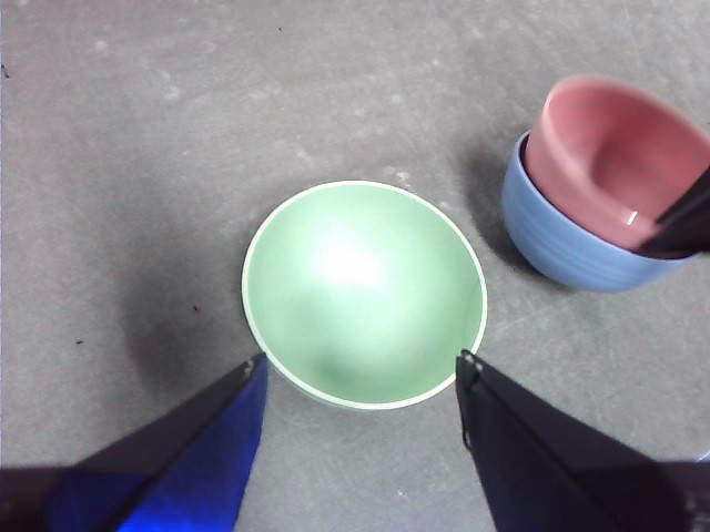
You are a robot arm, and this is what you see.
Operator: How far forward along the gripper's pointing direction does the blue bowl @ (563, 249) sit relative to the gripper's fingertips?
Robot: Approximately 0.199 m.
Operator: Could you work out how far sideways the hand has to go to line up with the blue bowl @ (563, 249)?
Robot: Close to 0.130 m right.
Operator: In the direction the gripper is pointing, how far off is the green bowl @ (363, 287)?
Robot: Estimated 0.234 m.
